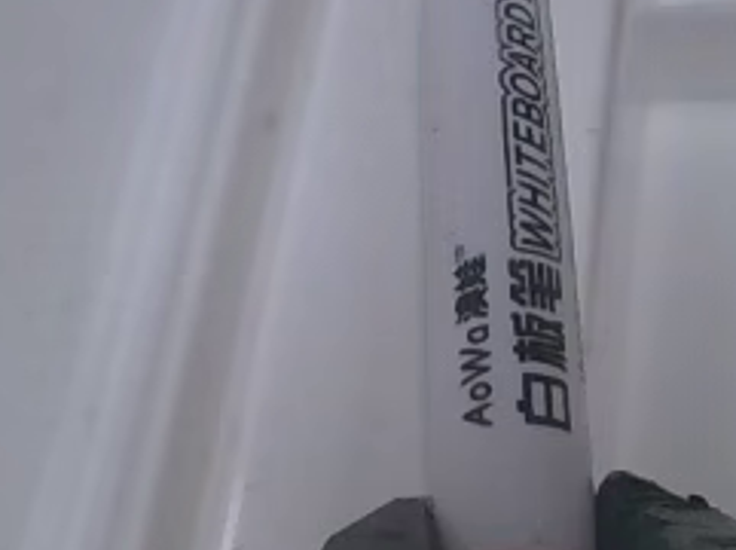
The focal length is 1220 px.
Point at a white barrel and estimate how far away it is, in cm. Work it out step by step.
Position in the image: (493, 267)
Endpoints: (426, 427), (584, 418)
Apparent span = sqrt((584 - 426)^2 + (427 - 418)^2) = 158 px
Physical span ≈ 1.3 cm
Distance from the camera = focal length * physical span / apparent span = 1220 * 1.3 / 158 = 10.0 cm
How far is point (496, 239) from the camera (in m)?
0.106
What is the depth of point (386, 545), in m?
0.087
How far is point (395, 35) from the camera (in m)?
0.155
